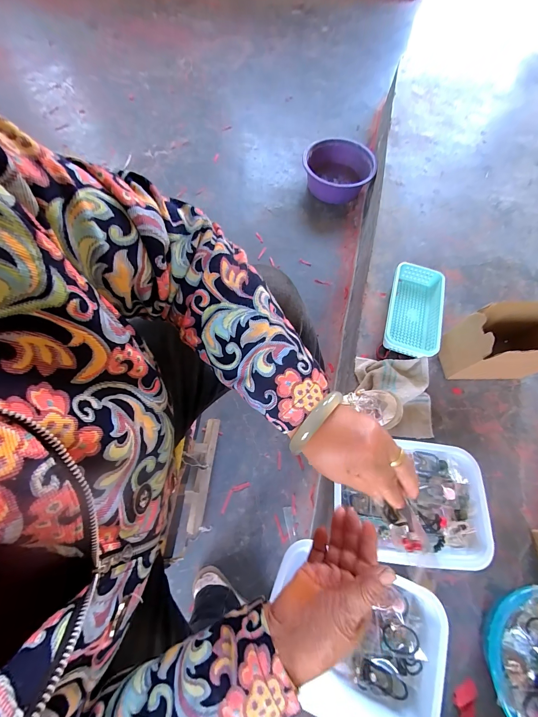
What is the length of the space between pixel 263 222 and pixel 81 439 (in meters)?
1.136

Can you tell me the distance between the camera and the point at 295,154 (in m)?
1.259

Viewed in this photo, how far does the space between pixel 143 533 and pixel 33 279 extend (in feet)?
0.680

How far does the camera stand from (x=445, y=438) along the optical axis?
649 mm

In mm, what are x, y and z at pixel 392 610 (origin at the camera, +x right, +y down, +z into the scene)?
(220, 449, 495)

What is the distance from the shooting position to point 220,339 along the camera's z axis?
0.890 ft

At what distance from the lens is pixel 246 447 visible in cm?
81.0

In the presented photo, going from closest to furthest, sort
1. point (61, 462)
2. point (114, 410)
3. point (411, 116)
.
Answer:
1. point (61, 462)
2. point (114, 410)
3. point (411, 116)

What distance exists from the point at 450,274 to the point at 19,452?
979 mm

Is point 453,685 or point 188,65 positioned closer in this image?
point 453,685

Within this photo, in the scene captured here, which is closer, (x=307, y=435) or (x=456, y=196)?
(x=307, y=435)

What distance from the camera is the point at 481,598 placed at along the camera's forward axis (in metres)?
0.547

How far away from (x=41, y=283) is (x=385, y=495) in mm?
296

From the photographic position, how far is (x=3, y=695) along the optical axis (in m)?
0.105

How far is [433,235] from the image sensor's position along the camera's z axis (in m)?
0.875

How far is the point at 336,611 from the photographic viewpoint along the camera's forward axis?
0.773ft

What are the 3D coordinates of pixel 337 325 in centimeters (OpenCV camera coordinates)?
(23.4, -11.4, 94.6)

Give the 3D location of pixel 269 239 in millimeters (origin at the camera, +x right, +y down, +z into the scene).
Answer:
(1, -475, 1112)

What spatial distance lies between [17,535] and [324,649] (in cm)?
24.8

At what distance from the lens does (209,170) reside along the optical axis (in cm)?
126.8

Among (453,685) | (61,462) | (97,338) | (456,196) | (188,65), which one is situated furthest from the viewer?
(188,65)

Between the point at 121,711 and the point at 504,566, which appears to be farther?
the point at 504,566

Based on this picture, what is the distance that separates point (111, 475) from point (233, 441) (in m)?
0.633
